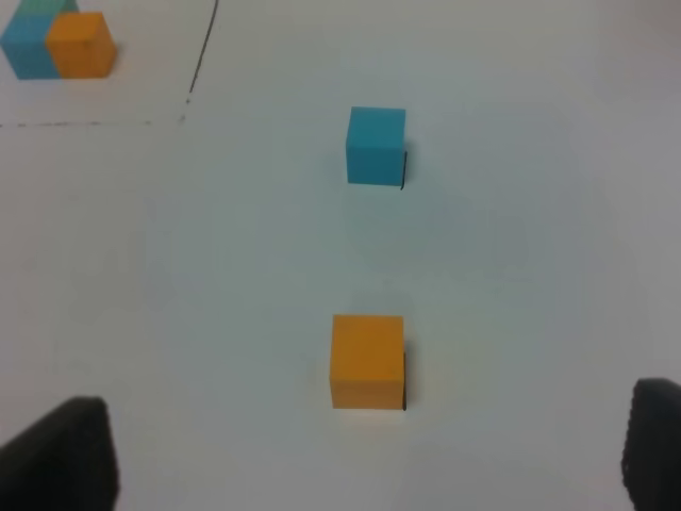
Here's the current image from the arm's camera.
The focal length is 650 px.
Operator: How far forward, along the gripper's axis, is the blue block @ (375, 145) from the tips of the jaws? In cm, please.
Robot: 35.8 cm.
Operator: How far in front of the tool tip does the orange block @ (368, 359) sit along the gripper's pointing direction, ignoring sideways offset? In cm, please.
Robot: 21.0 cm.
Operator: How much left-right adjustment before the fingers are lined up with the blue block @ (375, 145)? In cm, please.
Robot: Right 3.2 cm.
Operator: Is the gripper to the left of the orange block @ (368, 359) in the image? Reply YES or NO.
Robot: YES.
